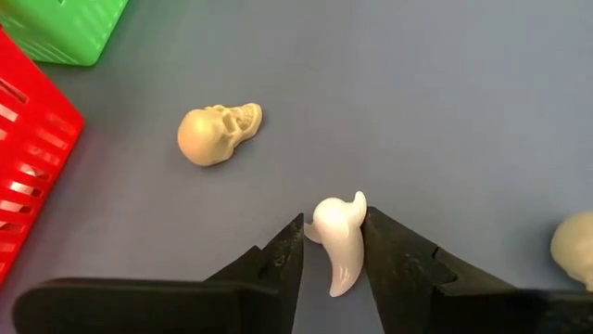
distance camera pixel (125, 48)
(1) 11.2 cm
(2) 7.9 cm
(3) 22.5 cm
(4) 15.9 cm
4
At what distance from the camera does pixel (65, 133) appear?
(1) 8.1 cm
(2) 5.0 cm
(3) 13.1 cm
3
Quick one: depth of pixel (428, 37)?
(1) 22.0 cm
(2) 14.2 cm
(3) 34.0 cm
2
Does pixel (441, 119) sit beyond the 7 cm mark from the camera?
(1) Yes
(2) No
1
